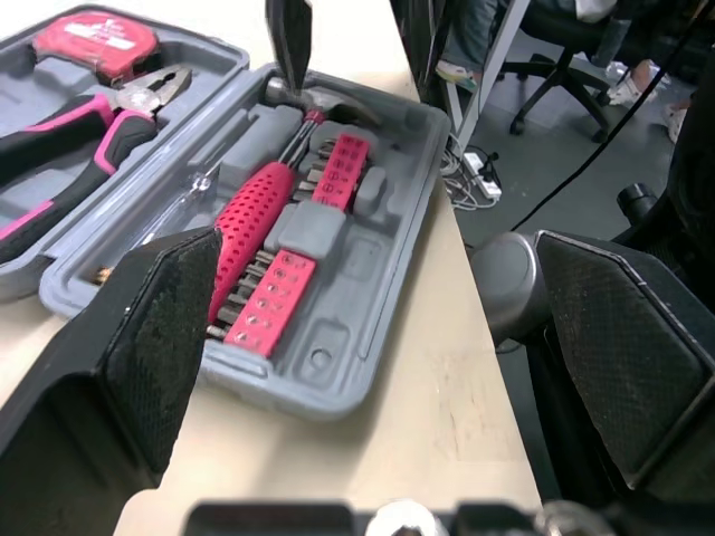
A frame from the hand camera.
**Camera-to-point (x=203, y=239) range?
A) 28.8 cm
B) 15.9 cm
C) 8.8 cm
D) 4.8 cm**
C

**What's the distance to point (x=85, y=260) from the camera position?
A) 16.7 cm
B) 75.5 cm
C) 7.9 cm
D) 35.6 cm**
A

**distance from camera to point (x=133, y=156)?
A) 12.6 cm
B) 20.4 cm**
B

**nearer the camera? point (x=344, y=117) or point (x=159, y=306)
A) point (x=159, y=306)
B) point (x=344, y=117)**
A

